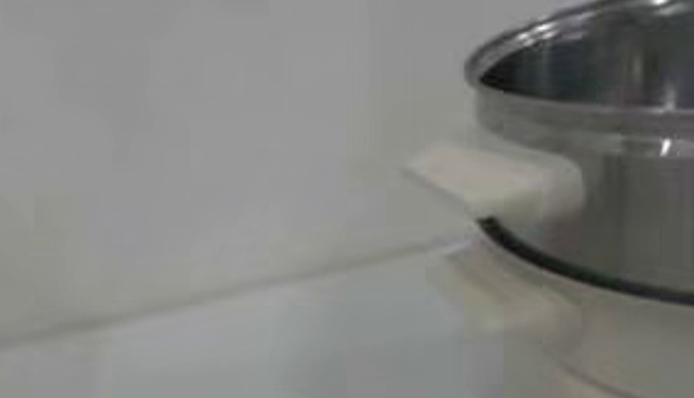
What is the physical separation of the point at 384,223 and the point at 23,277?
13.02 inches

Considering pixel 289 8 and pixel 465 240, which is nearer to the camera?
pixel 289 8

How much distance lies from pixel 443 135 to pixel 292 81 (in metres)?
0.141

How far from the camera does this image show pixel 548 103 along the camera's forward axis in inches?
13.38

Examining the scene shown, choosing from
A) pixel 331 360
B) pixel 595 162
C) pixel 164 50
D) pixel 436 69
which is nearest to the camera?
pixel 595 162

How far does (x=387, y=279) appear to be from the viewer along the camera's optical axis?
707 millimetres

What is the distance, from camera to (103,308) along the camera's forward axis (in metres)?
0.711

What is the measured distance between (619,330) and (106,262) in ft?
1.561

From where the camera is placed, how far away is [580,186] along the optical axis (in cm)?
33.9

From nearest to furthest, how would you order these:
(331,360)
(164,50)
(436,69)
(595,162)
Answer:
(595,162) < (331,360) < (164,50) < (436,69)

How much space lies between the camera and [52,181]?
671 mm

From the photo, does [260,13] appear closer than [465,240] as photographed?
Yes

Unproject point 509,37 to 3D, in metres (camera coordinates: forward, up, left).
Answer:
(0.482, 0.088, -0.087)

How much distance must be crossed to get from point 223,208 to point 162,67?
5.24 inches

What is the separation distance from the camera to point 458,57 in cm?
71.5

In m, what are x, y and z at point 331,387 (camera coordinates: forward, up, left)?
(0.565, -0.132, 0.012)

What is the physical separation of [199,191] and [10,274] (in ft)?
0.614

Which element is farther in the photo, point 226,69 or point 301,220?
point 301,220

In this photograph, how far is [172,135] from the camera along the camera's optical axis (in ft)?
2.235

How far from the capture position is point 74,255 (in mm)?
693

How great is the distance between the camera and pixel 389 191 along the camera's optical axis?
2.416 ft

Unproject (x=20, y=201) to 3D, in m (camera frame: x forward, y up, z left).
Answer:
(0.669, 0.000, 0.284)

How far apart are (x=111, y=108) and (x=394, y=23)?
24.4cm
